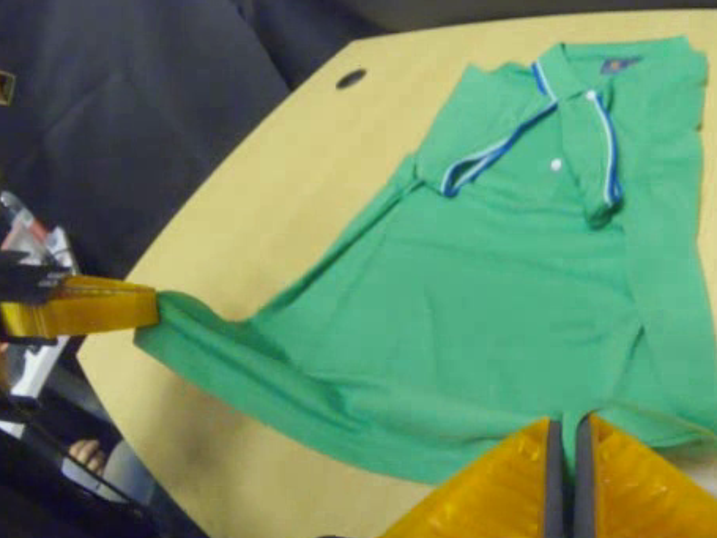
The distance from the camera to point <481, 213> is 392 mm.
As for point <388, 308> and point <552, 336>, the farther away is point <388, 308>.
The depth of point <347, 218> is 492 mm.
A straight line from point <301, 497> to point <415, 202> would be 294 mm long.
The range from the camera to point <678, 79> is 353 mm.
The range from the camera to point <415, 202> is 445 mm.
